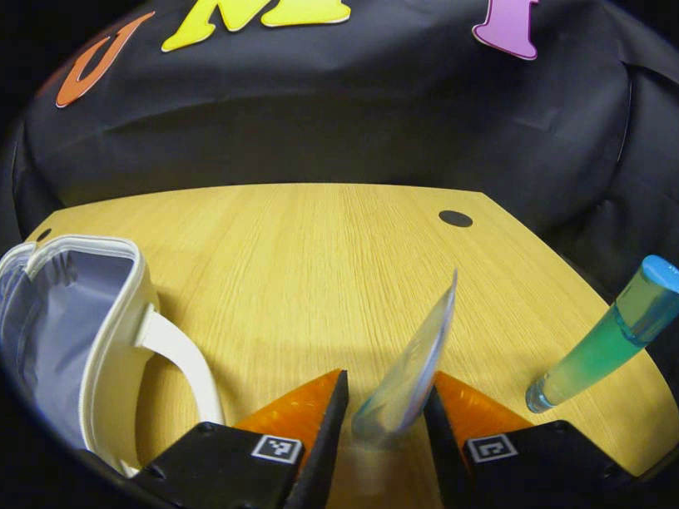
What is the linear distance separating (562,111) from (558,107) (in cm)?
1.3

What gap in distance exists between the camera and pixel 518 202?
1.524 feet

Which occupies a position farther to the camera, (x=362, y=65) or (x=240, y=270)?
(x=362, y=65)

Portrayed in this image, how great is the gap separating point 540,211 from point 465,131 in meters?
0.29

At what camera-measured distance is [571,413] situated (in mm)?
106

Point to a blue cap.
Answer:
(657, 289)

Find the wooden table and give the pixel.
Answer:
[291, 243]

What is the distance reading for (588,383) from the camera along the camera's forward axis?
0.08 m

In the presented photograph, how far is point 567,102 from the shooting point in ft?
0.93

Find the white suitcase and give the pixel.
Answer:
(66, 318)

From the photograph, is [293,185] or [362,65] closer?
[362,65]

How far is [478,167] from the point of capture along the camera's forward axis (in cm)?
42.8

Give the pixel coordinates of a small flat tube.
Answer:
[412, 359]

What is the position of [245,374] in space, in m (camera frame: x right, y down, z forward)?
(-0.070, 0.092, 0.159)

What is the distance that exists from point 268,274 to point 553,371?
0.25 m

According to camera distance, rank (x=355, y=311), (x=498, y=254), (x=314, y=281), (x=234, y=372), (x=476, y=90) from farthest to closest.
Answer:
(x=476, y=90)
(x=498, y=254)
(x=314, y=281)
(x=355, y=311)
(x=234, y=372)

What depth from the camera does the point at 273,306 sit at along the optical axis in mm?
213

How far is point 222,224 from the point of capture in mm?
331

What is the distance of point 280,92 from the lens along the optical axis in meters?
0.33

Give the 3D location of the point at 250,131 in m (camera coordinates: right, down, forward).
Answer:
(-0.154, -0.224, 0.373)

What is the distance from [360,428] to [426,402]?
47mm
